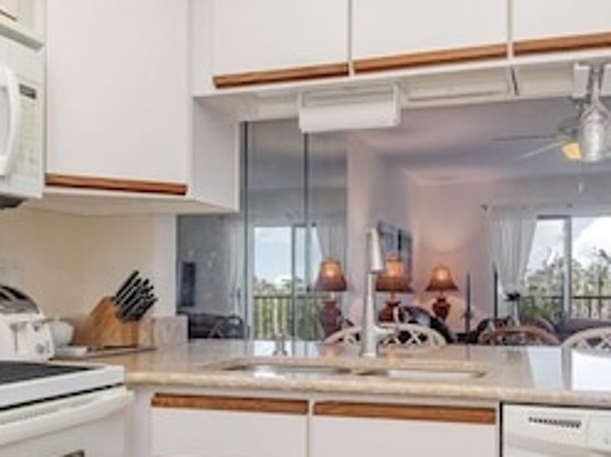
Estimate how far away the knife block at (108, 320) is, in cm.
229.7
